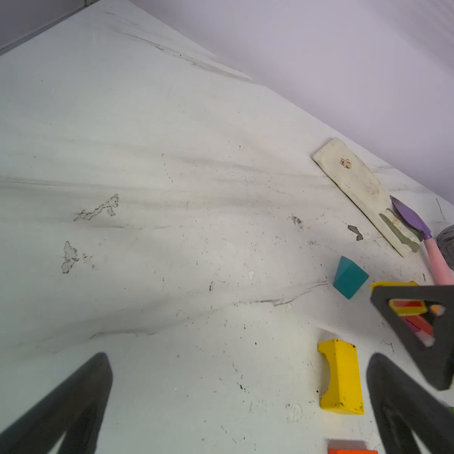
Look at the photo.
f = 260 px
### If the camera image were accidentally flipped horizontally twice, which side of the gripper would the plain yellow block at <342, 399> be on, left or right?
right

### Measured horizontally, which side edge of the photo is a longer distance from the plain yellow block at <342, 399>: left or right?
left

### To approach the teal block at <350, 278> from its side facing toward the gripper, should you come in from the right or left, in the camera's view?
left

